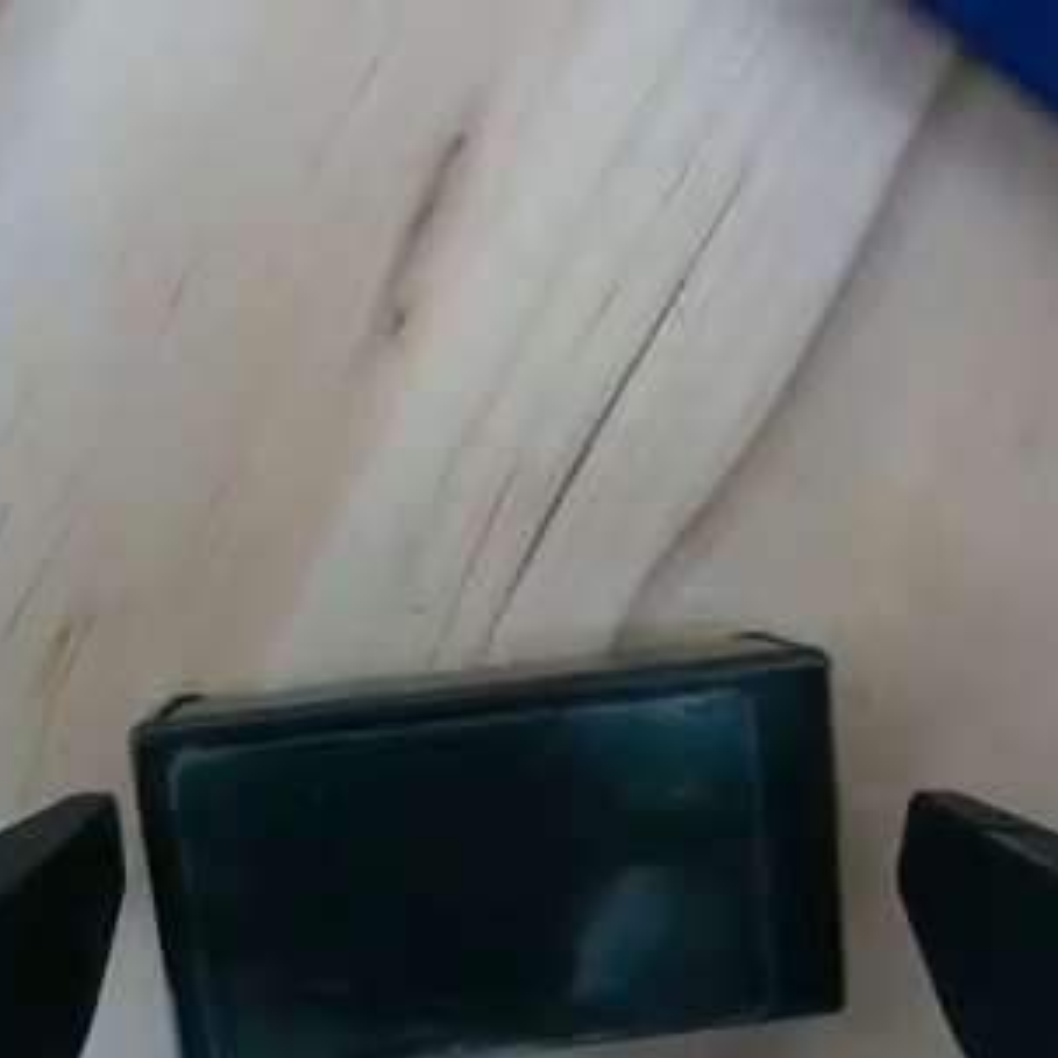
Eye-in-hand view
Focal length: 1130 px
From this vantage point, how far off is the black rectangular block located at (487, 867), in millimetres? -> Its depth is about 97 millimetres.
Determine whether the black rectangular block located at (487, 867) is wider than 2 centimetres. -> Yep.
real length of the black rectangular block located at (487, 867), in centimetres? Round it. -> 6 centimetres end to end.
